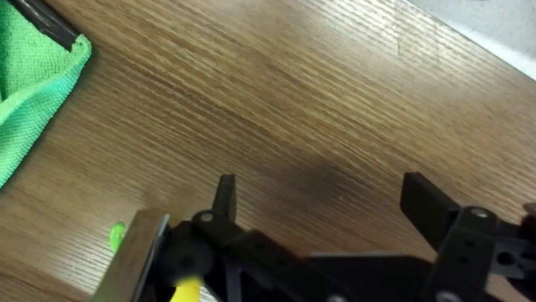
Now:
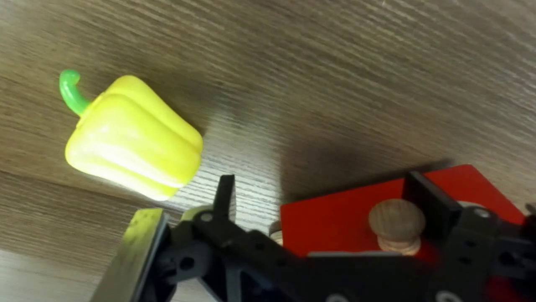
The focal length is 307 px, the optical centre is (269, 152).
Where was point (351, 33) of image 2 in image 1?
[319, 213]
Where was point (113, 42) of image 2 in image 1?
[151, 201]
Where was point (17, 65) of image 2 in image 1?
[75, 208]
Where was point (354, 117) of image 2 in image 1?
hidden
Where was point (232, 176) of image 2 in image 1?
on the gripper
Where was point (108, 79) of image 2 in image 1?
hidden
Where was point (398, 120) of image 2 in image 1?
hidden
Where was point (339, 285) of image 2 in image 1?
on the gripper
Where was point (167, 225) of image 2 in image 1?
on the gripper
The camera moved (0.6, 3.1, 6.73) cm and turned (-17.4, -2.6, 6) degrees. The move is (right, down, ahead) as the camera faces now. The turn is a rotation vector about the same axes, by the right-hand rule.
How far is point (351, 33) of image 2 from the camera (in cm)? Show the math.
Same point in image 1: (319, 213)
Lens distortion: small
Without the rotation = (319, 213) rotated by (17.4, 2.6, -6) degrees = (334, 113)
Disparity in y = 113 - 33 = 80 px
Pixels from centre = 113 - 152 = -39 px
Depth = (focal length * move down - pixels from centre * move ahead) / disparity = (307 * 3.1 - (-39) * 6.73) / 80 = (951.7 - (-262.47)) / 80 = 1214.17 / 80 = 15.2 cm
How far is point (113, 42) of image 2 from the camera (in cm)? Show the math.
Same point in image 1: (151, 201)
Lens distortion: small
Without the rotation = (151, 201) rotated by (17.4, 2.6, -6) degrees = (168, 118)
Disparity in y = 118 - 42 = 76 px
Pixels from centre = 118 - 152 = -34 px
Depth = (focal length * move down - pixels from centre * move ahead) / disparity = (307 * 3.1 - (-34) * 6.73) / 76 = (951.7 - (-228.82)) / 76 = 1180.52 / 76 = 15.5 cm
